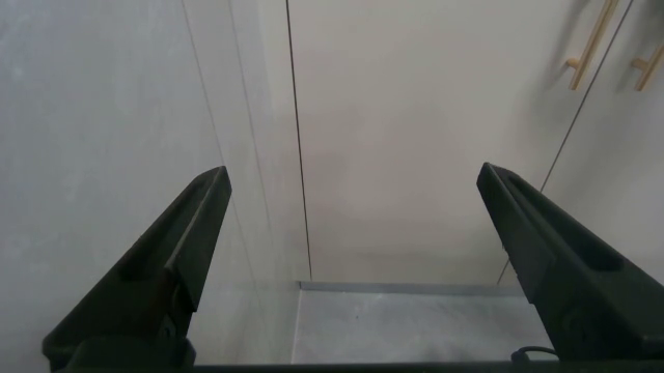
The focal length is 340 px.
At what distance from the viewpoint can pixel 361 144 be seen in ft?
1.560

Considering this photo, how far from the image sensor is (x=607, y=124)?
0.461 metres

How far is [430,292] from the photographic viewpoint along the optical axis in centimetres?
78.9

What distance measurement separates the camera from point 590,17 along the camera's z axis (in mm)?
374

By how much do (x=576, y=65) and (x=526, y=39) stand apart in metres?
0.079

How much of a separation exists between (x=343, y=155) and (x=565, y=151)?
0.322 metres

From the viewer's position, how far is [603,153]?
0.489 meters

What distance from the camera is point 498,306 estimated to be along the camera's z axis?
2.534ft

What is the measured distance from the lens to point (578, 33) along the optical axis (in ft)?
1.263

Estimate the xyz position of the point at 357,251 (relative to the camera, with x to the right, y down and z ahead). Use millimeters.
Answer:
(47, 115, 628)

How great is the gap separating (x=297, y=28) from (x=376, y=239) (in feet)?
1.226

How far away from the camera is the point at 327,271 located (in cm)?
66.8

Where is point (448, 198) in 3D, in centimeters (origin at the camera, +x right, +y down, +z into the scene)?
(18.7, 1.5, 54.2)

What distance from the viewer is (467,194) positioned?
0.538 meters

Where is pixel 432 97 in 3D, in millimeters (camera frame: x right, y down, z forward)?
(128, -116, 432)

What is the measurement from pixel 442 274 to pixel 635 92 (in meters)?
0.416

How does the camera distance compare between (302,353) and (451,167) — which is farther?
(302,353)

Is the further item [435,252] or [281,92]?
[435,252]

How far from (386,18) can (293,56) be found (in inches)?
4.46

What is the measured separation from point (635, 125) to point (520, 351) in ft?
1.640

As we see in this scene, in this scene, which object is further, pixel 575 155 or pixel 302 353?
pixel 302 353
